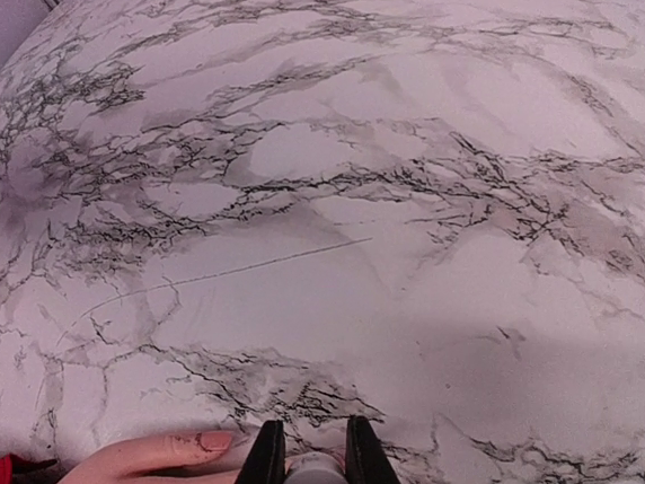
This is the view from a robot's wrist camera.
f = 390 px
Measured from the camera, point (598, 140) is 19 centimeters away.
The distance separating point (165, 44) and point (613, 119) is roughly 39 centimeters.
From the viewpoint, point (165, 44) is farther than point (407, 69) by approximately 10 centimeters.
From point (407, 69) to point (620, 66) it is 16 centimeters.
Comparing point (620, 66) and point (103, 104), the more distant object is point (103, 104).
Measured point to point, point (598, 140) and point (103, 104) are 40 centimeters apart.
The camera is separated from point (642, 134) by 18 centimeters.
